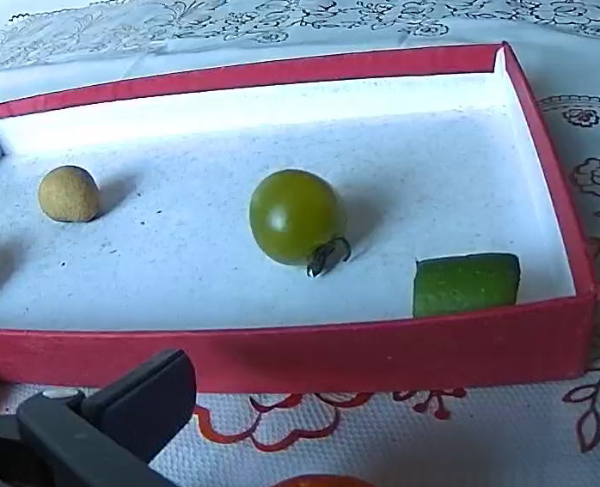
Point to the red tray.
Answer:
[201,347]

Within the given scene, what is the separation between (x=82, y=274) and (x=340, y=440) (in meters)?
0.14

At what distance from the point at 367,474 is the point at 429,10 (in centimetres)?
39.4

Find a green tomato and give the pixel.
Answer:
(296,218)

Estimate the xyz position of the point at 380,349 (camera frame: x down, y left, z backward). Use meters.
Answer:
(0.028, -0.021, -0.168)

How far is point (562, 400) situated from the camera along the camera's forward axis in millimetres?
168

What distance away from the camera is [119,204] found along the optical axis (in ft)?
0.98

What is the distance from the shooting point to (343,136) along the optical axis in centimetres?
31.0

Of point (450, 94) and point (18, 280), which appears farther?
point (450, 94)

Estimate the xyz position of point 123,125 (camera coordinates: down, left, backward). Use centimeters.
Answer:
(-6.5, 10.1, -35.1)

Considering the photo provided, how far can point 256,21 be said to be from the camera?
20.26 inches

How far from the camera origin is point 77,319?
0.24 m

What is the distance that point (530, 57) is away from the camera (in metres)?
0.36

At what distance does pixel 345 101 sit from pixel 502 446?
20.7cm

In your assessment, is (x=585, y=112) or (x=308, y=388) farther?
(x=585, y=112)

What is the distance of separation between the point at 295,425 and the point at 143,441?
0.08 meters

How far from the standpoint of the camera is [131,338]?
17.6 centimetres

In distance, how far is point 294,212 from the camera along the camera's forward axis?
0.22m

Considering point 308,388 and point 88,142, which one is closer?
point 308,388
